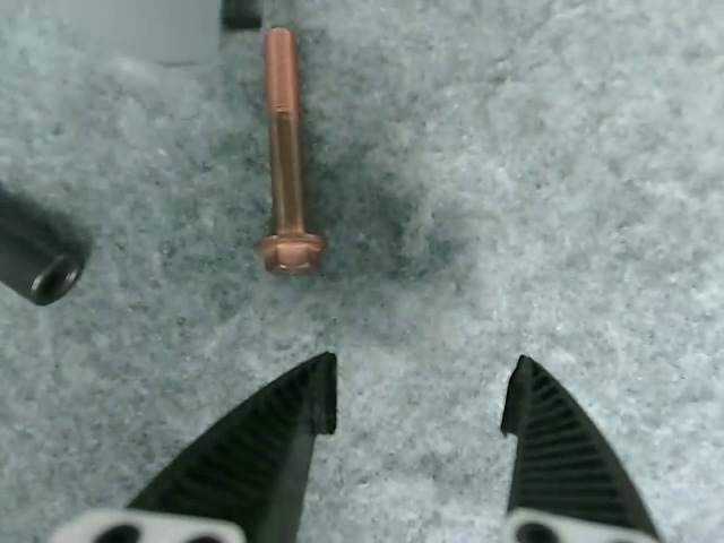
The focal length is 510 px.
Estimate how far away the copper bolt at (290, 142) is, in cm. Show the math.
True span ≈ 7.3 cm
Edge pixels: (290, 31), (290, 273)
Span in pixels = 273 - 31 = 242 px
Depth = focal length × true span / span in pixels = 510 × 7.3 / 242 = 15.4 cm
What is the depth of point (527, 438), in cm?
9.6
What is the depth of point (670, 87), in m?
0.168
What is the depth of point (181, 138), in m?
0.152
